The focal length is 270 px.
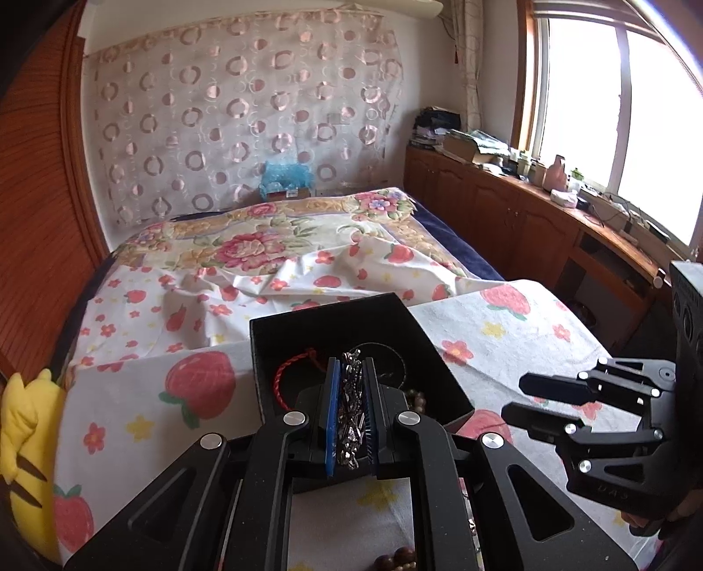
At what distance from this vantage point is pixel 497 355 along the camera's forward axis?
0.253m

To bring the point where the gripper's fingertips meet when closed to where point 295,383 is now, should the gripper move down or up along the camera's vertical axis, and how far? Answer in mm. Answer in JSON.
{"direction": "down", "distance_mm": 37}

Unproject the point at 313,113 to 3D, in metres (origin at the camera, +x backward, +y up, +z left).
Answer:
(-1.549, 1.290, 0.265)

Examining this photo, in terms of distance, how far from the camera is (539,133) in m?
1.280

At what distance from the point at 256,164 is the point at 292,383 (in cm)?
186.5

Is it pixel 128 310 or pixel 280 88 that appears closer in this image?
pixel 128 310

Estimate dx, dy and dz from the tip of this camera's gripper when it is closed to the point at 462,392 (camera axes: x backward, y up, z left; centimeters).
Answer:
(-2.8, -2.6, -7.3)

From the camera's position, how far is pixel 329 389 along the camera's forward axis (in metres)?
0.094

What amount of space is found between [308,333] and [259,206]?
1.151 meters

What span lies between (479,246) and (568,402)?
1.568 m

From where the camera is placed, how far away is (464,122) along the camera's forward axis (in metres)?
1.575

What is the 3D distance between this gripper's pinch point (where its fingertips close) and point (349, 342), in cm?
11.5

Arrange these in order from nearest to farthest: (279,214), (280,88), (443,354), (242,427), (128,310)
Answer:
(242,427) < (443,354) < (128,310) < (279,214) < (280,88)

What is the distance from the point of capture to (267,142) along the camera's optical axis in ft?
5.205

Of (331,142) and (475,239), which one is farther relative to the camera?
(331,142)

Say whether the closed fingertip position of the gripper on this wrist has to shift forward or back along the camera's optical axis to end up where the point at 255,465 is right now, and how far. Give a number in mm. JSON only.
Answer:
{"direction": "back", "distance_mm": 74}

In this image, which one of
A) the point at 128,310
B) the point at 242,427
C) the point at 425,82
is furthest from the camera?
the point at 425,82

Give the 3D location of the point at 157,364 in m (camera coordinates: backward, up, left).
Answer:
(-0.223, -0.068, 0.201)

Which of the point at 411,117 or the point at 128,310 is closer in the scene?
the point at 128,310

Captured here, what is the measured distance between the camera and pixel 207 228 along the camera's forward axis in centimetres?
105.5

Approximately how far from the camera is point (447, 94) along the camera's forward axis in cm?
163.8

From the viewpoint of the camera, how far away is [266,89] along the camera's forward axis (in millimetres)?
1327

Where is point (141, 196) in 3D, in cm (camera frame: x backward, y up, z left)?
(-139.2, 72.9, 149.0)

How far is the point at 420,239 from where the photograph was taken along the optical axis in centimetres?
103.3

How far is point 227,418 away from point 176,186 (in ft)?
6.313

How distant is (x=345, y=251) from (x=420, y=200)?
1364 mm

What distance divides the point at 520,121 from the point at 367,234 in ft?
4.742
